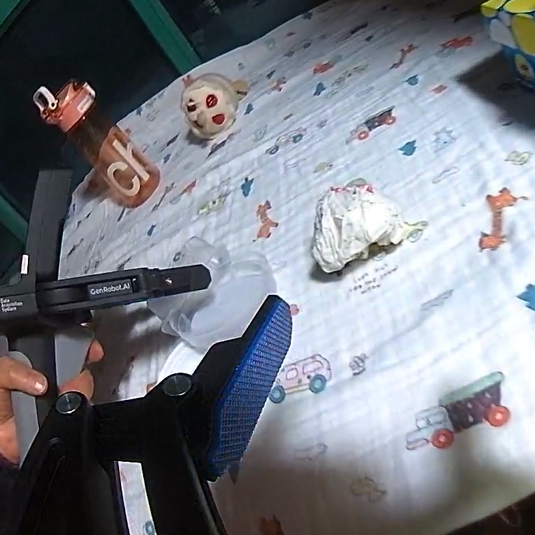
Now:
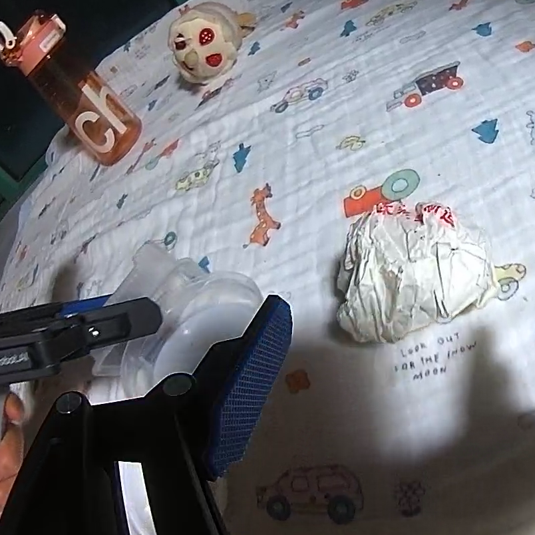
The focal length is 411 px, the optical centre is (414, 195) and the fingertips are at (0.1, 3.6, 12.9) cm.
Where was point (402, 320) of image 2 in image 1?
[347, 246]
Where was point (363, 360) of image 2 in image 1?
[331, 288]
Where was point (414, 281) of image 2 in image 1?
[350, 220]
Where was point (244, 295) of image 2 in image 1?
[256, 269]
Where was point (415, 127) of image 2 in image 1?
[364, 152]
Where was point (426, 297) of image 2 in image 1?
[357, 229]
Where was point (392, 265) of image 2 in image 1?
[338, 214]
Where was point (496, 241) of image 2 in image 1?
[410, 210]
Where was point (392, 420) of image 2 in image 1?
[348, 320]
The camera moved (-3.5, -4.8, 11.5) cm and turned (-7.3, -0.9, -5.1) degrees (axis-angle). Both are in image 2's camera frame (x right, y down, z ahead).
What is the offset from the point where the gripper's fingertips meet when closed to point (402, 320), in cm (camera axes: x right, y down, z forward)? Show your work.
In image 1: (347, 246)
Lens distortion: small
Corrected for the turn = (347, 246) rotated by (7.3, 0.9, 5.1) degrees = (352, 188)
Shift in y = 188 − 320 = -132 px
Pixels from centre = 188 − 195 = -7 px
Depth = (focal length × move down − pixels from centre × move ahead) ÷ shift = (411 × (-4.8) − (-7) × 11.5) ÷ (-132) = (-1972.8 − (-80.5)) ÷ (-132) = -1892.3 ÷ (-132) = 14.3 cm
Right of the camera ≈ -0.4 cm
Down from the camera ≈ 4.5 cm
From the fingertips = (right, down, depth) − fingertips = (-0.4, 4.5, 14.3) − (0.1, 3.6, 12.9) = (-0.5, 0.9, 1.4) cm
Between the fingers? maybe
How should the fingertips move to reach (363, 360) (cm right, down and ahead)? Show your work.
In image 1: (331, 288)
Lens distortion: large, but it mostly cancels out here
Corrected for the turn = (331, 288) rotated by (7.3, 0.9, 5.1) degrees = (334, 227)
Shift in y = 227 − 360 = -133 px
Pixels from centre = 227 − 195 = 32 px
Depth = (focal length × move down − pixels from centre × move ahead) ÷ shift = (411 × (-4.8) − 32 × 11.5) ÷ (-133) = (-1972.8 − 368) ÷ (-133) = -2340.8 ÷ (-133) = 17.6 cm
Right of the camera ≈ -2.3 cm
Down from the camera ≈ 7.6 cm
From the fingertips = (right, down, depth) − fingertips = (-2.3, 7.6, 17.6) − (0.1, 3.6, 12.9) = (-2.4, 4.0, 4.7) cm
Between the fingers? no
